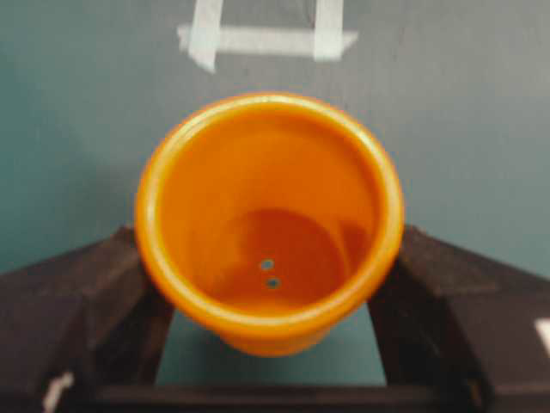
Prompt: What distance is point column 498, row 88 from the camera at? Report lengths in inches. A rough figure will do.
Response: 8

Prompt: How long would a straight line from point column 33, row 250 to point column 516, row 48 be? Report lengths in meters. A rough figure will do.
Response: 0.19

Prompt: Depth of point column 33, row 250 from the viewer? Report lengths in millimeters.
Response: 175

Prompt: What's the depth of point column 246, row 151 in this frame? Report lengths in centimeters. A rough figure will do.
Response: 14

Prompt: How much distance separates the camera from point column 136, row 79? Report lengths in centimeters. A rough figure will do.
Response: 21

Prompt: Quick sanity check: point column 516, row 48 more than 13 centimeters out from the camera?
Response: Yes

